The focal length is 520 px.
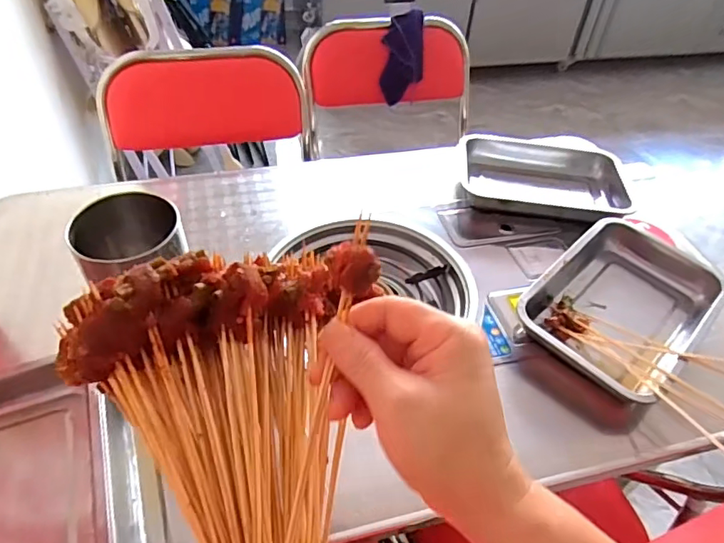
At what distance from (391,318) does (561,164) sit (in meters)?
0.92

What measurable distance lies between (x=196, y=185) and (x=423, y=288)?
18.12 inches

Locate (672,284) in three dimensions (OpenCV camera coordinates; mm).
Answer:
(506, 21, 842)

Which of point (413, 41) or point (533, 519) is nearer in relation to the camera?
point (533, 519)

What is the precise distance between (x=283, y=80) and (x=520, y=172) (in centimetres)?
52.9

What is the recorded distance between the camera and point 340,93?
1231 millimetres

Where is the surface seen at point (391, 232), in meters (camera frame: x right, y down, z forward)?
(0.051, -0.069, 0.913)

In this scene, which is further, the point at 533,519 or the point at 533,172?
the point at 533,172

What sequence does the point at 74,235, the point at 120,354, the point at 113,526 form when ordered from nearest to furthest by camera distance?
1. the point at 120,354
2. the point at 113,526
3. the point at 74,235

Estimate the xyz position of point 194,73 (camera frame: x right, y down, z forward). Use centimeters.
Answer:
(-33.1, -39.1, 103.4)

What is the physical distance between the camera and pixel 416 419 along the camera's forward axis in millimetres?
221

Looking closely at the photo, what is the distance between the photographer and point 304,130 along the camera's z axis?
1.17 m

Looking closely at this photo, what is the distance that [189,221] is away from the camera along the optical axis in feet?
2.98

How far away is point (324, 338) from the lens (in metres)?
0.26

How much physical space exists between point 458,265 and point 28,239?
28.87 inches

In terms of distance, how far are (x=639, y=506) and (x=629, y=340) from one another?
33.19 inches

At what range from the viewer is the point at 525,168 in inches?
41.68

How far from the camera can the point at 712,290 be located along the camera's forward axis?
2.611 ft

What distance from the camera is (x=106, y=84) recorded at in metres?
1.04

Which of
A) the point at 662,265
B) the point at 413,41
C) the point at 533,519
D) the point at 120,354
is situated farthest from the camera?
the point at 413,41

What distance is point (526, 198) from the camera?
39.53 inches

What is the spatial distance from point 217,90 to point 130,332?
0.91 metres

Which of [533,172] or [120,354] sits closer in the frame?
[120,354]
